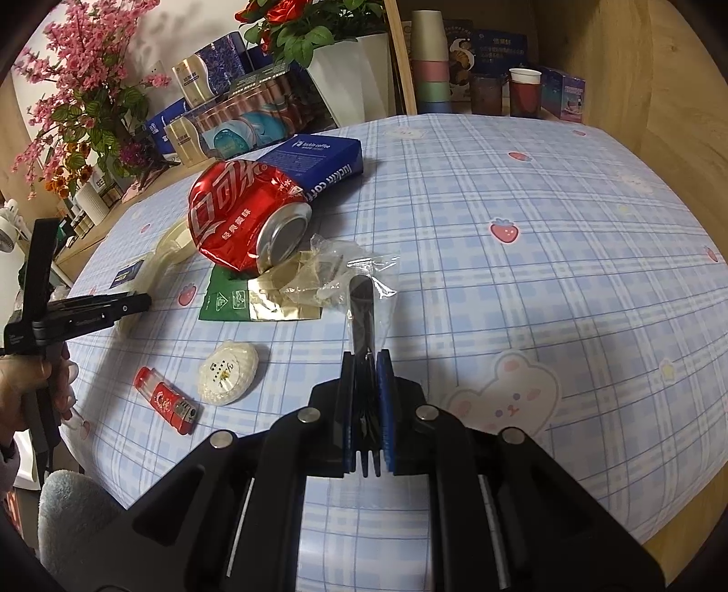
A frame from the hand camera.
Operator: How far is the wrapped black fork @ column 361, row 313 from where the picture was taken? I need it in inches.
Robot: 5.7 inches.
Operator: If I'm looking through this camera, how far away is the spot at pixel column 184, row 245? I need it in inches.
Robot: 10.7 inches.
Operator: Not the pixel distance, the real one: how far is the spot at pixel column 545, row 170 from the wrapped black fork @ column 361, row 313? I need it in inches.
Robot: 11.3 inches.
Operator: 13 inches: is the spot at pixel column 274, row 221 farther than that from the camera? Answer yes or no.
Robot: No.
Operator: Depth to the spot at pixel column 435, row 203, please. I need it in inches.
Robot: 9.7 inches.
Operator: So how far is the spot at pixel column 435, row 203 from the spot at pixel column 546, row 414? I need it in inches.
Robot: 7.8 inches.
